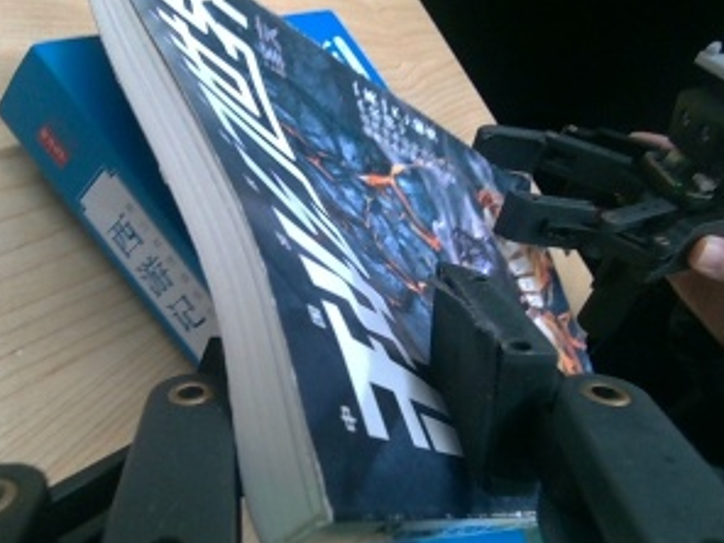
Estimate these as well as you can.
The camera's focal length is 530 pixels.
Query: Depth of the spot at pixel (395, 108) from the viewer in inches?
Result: About 9.5 in
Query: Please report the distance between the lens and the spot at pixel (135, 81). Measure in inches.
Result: About 4.6 in
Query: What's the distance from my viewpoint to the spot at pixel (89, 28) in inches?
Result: About 7.8 in
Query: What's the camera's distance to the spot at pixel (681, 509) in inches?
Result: About 2.1 in
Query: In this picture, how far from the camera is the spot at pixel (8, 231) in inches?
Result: About 5.7 in
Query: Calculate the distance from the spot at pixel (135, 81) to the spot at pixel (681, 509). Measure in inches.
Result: About 4.8 in
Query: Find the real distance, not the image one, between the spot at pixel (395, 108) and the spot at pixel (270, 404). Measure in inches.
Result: About 7.7 in
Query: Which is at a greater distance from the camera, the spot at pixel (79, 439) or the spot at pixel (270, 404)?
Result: The spot at pixel (79, 439)
